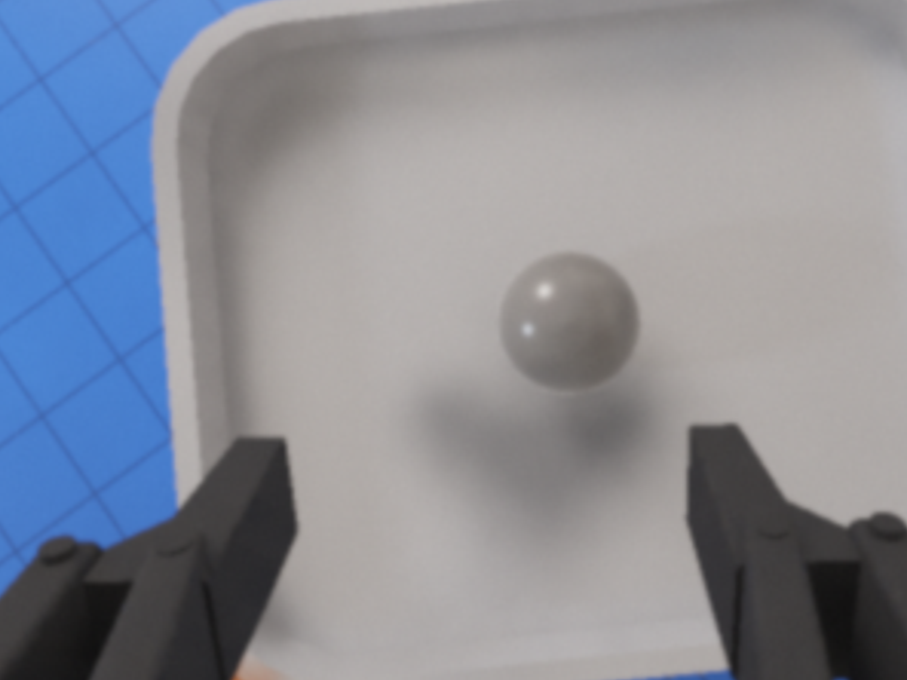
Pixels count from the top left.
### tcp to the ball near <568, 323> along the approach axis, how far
About 7.4 centimeters.

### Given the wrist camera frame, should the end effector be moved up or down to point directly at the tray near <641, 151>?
Up.

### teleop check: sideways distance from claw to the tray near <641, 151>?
Right by 4.0 centimeters.

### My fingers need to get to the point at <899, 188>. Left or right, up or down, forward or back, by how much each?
Right by 11.7 centimeters, up by 2.1 centimeters, forward by 12.5 centimeters.

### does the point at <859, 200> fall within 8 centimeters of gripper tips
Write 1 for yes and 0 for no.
0

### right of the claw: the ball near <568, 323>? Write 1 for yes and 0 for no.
1

